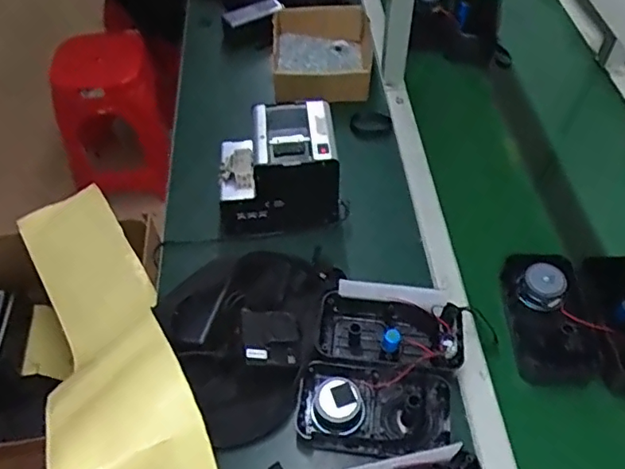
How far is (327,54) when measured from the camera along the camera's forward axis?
1.06m

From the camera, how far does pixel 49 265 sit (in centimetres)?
99.5

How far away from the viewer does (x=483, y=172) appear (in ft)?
2.81

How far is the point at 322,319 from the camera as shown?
700 mm

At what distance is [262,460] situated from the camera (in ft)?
2.12

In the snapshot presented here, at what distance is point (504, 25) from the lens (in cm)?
141.9

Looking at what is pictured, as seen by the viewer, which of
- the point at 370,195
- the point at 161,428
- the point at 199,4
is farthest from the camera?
the point at 199,4

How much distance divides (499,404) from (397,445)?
14.6 centimetres

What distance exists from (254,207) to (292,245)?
0.272 feet

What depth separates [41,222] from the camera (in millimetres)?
977

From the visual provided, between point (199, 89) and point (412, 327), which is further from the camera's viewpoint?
point (199, 89)

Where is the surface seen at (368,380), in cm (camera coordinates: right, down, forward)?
(6.9, 18.0, 67.6)

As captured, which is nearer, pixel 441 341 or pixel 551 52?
pixel 441 341

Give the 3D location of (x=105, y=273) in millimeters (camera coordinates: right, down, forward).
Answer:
(-390, 73, 1033)

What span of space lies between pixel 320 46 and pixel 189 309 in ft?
2.05

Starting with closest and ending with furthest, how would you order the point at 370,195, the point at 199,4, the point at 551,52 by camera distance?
the point at 370,195, the point at 199,4, the point at 551,52

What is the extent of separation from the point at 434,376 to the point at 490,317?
5.21 inches

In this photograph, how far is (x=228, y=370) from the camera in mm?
660

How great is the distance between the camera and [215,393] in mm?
661

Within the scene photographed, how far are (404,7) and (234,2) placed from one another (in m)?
0.40

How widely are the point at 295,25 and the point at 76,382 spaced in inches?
29.70

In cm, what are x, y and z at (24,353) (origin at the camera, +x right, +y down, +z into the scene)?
(-53.7, 22.2, 102.3)

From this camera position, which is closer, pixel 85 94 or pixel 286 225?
pixel 286 225
